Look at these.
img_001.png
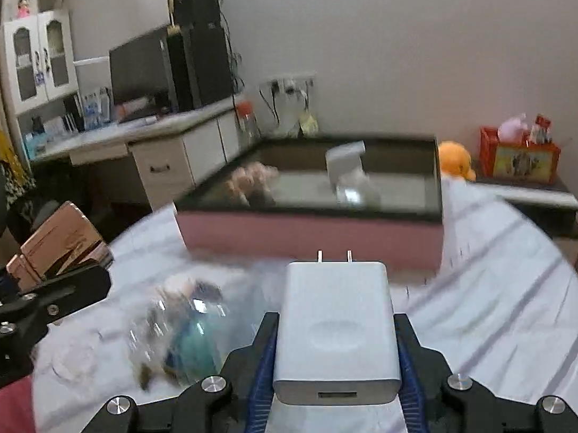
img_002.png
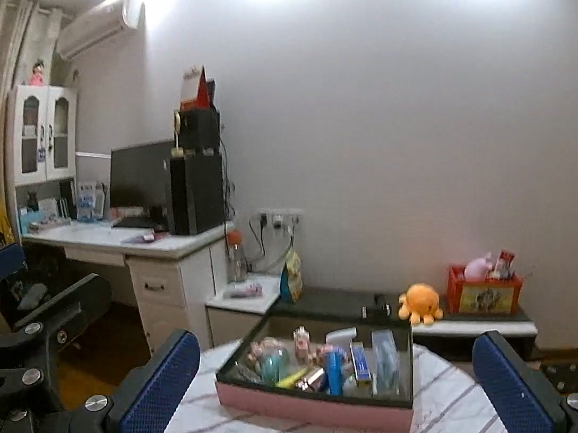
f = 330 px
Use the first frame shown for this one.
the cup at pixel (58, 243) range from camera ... 11.6cm
